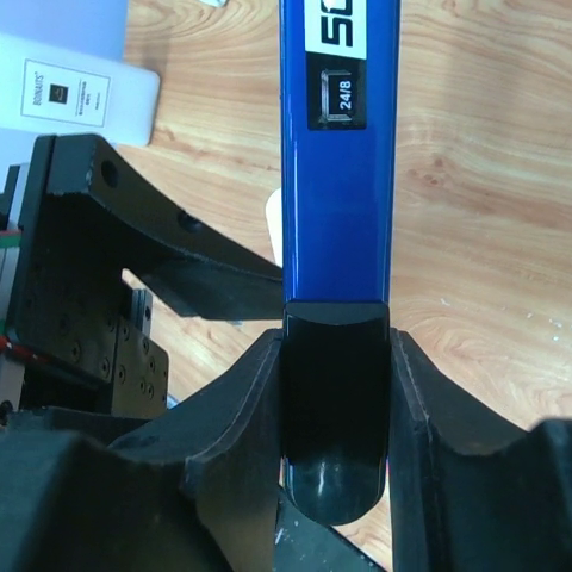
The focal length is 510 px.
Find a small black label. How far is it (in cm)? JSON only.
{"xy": [336, 74], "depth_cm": 11.0}
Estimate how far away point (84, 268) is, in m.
0.148
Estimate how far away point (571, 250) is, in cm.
26.5
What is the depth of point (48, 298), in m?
0.131
